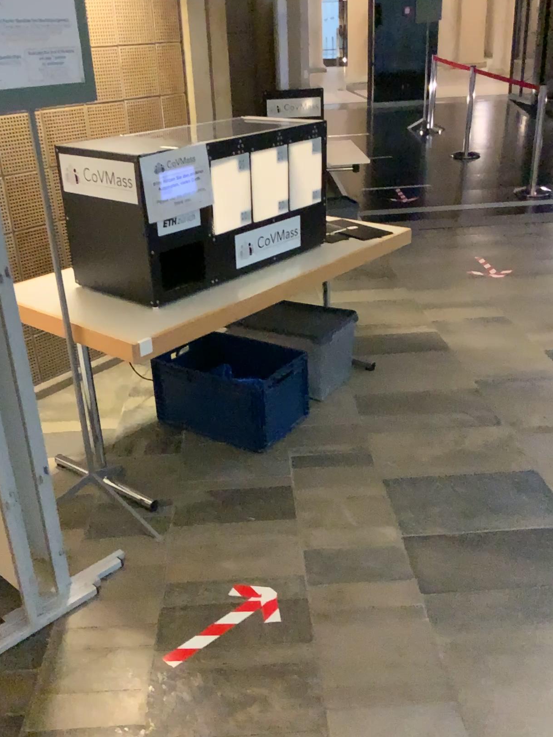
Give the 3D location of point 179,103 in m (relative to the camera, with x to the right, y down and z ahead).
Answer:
(-0.53, -1.45, 3.93)

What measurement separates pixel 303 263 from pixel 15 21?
1.37 meters

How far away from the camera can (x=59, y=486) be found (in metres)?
2.78

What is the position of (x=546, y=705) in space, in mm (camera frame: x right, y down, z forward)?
(672, 839, 1841)

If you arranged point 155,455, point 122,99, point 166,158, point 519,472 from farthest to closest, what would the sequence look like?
point 122,99
point 155,455
point 519,472
point 166,158

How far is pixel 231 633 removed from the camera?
2.09 meters

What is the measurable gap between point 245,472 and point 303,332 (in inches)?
31.4

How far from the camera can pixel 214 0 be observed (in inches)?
154

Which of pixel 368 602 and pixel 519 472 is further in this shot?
pixel 519 472

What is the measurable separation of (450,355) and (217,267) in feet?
5.27

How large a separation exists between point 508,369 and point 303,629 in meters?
2.01

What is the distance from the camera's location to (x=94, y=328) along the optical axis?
2406mm

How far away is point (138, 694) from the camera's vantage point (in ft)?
6.28

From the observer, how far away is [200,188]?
2.52m

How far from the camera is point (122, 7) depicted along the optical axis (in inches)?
137

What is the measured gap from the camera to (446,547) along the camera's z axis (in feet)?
7.89

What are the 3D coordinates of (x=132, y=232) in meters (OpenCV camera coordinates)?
(-0.48, -0.45, 2.42)

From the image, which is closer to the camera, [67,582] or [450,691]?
[450,691]

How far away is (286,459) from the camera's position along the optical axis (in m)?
2.96

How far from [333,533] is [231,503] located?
0.42 m

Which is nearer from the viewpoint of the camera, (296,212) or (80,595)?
(80,595)

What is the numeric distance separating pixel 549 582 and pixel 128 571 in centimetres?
131

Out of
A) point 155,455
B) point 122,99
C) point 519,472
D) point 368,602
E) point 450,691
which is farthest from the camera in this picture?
point 122,99
